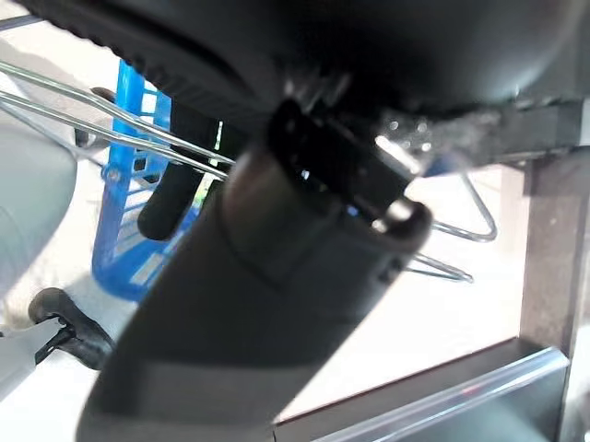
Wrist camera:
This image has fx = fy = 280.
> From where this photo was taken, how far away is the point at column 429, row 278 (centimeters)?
74.0 cm.
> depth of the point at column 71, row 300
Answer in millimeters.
496 mm.
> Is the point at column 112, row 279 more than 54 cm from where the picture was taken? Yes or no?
No.
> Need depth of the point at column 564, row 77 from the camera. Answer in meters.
0.518 m.
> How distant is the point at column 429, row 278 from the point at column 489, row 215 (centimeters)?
24.1 cm.
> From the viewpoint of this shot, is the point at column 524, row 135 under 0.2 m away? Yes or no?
No.
